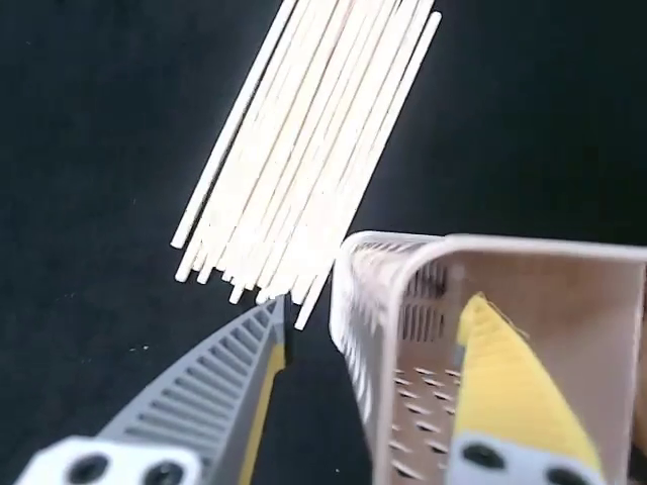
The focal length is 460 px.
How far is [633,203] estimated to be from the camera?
268mm

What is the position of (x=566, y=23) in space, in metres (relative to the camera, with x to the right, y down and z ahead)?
(0.145, -0.122, 0.262)

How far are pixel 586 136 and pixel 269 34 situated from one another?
190 mm

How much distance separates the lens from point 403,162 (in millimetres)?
261

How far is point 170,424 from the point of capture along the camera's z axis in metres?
0.08

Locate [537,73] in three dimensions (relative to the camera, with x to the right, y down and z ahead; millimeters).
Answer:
(128, -93, 263)

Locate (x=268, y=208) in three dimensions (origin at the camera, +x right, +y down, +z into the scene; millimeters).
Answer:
(-25, -16, 259)

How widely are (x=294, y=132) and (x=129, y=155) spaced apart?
92 mm

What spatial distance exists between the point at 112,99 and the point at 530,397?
0.25 metres

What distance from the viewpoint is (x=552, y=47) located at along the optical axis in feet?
0.86

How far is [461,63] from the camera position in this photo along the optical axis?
26.1 cm

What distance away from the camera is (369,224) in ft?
0.86

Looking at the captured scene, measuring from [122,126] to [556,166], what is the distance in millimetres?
246

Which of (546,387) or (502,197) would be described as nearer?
(546,387)

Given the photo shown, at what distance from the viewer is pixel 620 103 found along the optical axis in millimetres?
265

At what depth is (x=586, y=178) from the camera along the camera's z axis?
266 millimetres

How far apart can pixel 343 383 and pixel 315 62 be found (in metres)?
0.18

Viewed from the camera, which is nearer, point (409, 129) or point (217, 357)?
point (217, 357)

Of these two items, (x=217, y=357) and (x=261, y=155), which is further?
(x=261, y=155)

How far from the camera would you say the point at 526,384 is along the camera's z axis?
9.5 centimetres

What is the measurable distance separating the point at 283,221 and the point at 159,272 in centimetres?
7.5
